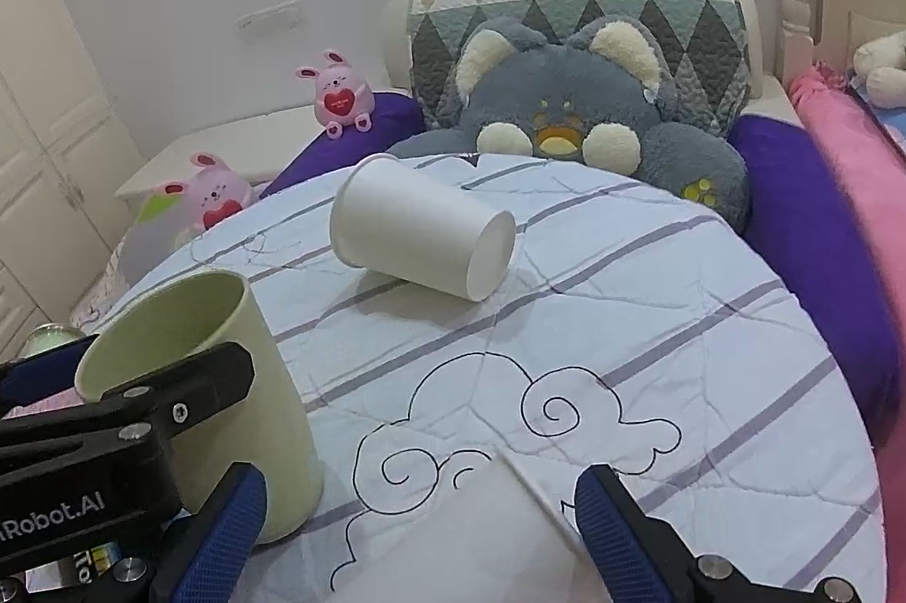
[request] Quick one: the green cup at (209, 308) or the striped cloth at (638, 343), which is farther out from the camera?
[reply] the striped cloth
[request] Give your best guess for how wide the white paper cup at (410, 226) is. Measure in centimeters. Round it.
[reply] 6 centimeters
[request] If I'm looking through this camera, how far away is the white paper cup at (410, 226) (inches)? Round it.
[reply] 10 inches
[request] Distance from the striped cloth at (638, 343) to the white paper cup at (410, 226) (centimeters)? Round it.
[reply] 13 centimeters
